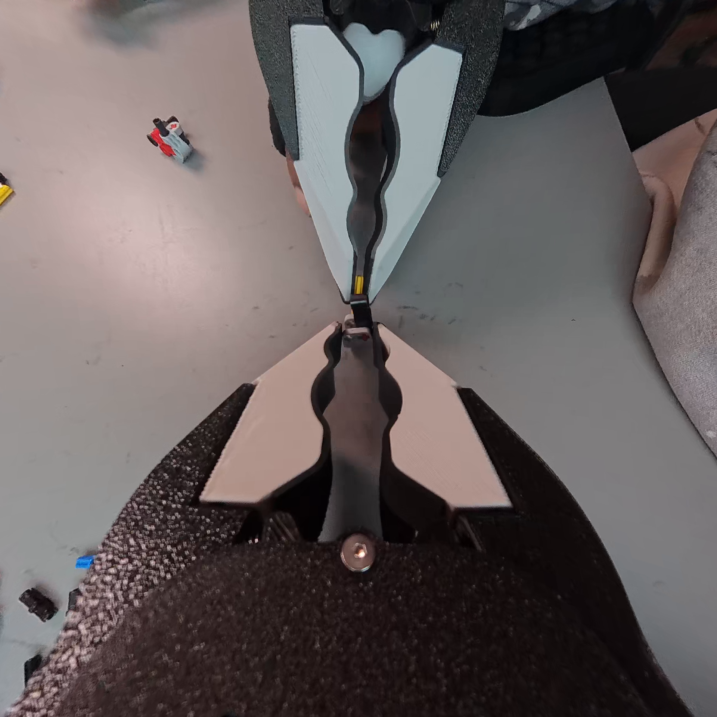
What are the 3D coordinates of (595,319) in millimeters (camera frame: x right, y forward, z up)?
(132, 168, 22)

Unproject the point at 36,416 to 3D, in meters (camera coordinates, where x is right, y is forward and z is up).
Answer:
(-0.168, 0.157, -0.030)

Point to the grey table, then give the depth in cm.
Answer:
(155, 271), 18.2 cm

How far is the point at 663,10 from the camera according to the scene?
22.2cm

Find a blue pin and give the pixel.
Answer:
(84,561)

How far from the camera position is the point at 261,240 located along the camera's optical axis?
188mm

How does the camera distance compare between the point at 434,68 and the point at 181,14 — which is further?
the point at 181,14

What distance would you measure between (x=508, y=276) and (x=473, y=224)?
0.134 ft

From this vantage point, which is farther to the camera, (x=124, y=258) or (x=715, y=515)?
(x=124, y=258)

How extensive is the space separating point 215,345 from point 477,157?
0.209m

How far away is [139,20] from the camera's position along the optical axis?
25.2 cm

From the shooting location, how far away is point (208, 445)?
7.5 cm

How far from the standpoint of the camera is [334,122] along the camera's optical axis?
0.388 ft

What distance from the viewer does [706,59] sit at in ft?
3.659

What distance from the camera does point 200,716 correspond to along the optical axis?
3.6 cm

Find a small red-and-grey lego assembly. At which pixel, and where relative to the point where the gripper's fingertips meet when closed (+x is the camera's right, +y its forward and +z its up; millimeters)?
(170, 137), offset (-120, 40, 127)

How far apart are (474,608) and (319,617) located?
2.3 cm

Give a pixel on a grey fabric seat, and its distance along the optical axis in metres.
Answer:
(690, 310), 0.139 metres

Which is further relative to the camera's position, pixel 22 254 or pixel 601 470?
pixel 22 254

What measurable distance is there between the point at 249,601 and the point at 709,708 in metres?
0.198

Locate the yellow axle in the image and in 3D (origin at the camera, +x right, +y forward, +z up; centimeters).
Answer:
[359,282], at (0.0, 15.1, 3.8)

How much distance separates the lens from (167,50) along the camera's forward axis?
24.0 centimetres
